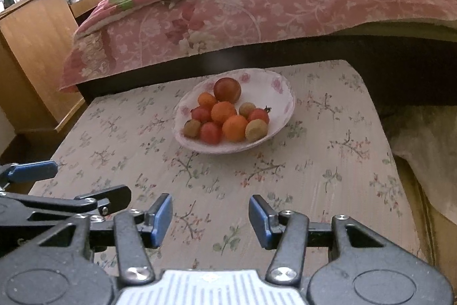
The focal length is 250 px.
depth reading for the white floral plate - 38.3 cm
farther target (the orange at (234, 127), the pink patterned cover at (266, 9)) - The pink patterned cover
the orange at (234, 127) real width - 3.1 cm
